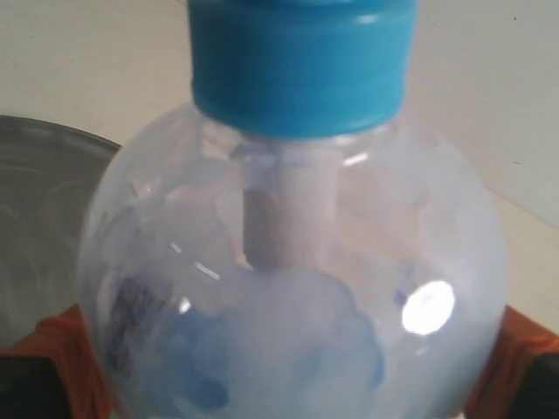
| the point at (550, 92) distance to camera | 43.8 cm |
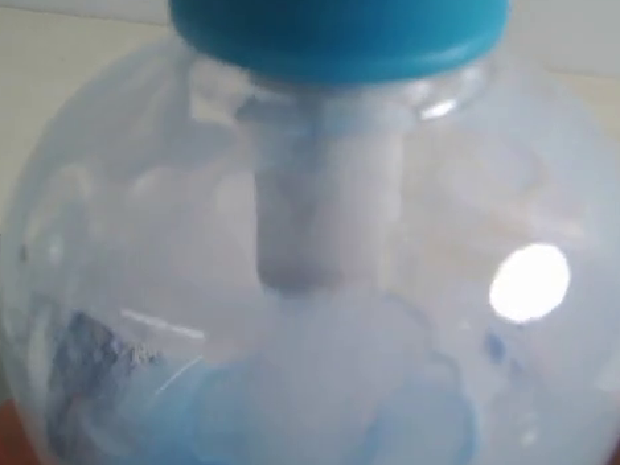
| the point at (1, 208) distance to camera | 37.4 cm |
